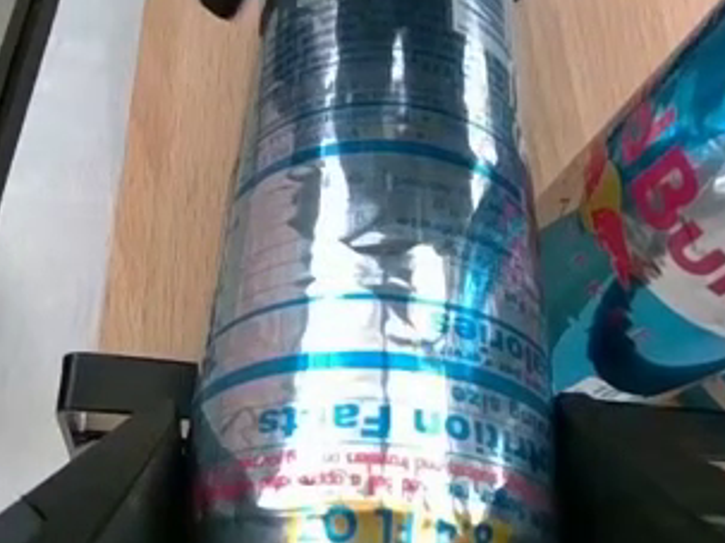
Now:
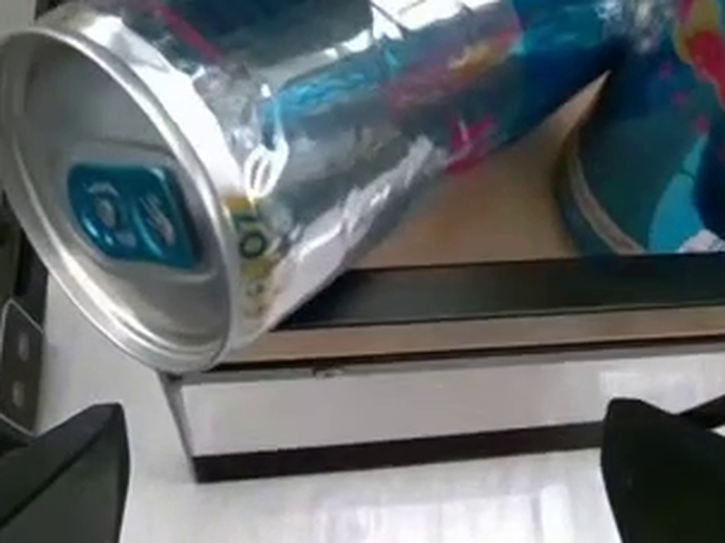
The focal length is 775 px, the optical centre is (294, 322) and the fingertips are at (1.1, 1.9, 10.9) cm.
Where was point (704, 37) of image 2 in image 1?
[607, 214]
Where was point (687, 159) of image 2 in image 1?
[582, 313]
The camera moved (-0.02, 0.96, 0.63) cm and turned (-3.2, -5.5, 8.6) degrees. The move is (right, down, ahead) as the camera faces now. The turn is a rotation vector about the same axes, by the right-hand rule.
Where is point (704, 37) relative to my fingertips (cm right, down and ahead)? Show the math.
In image 1: (607, 214)
Lens distortion: small
Corrected for the turn = (607, 214) rotated by (3.2, 5.5, -8.6) degrees = (677, 110)
Disparity in y = 110 - 37 = 73 px
Pixels from centre = 110 - 322 = -212 px
Depth = (focal length × move down - pixels from centre × move ahead) / disparity = (775 × 0.96 - (-212) × 0.63) / 73 = (744 - (-133.56)) / 73 = 877.56 / 73 = 12.0 cm
Right of the camera = (x - centre x) × depth / focal length = (704 - 294) × 12.0 / 775 = 6.3 cm
Down from the camera = (y - centre y) × depth / focal length = (37 - 322) × 12.0 / 775 = -4.4 cm
From the fingertips = (right, down, depth) - fingertips = (6.3, -4.4, 12.0) - (1.1, 1.9, 10.9) = (5.2, -6.3, 1.1) cm
Would the fingertips close on that exact spot? no
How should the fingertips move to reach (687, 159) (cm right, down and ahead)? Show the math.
In image 1: (582, 313)
Lens distortion: small
Corrected for the turn = (582, 313) rotated by (3.2, 5.5, -8.6) degrees = (663, 218)
Disparity in y = 218 - 159 = 59 px
Pixels from centre = 218 - 322 = -104 px
Depth = (focal length × move down - pixels from centre × move ahead) / disparity = (775 × 0.96 - (-104) × 0.63) / 59 = (744 - (-65.52)) / 59 = 809.52 / 59 = 13.7 cm
Right of the camera = (x - centre x) × depth / focal length = (687 - 294) × 13.7 / 775 = 6.9 cm
Down from the camera = (y - centre y) × depth / focal length = (159 - 322) × 13.7 / 775 = -2.9 cm
From the fingertips = (right, down, depth) - fingertips = (6.9, -2.9, 13.7) - (1.1, 1.9, 10.9) = (5.8, -4.8, 2.8) cm
Would the fingertips close on that exact spot? no
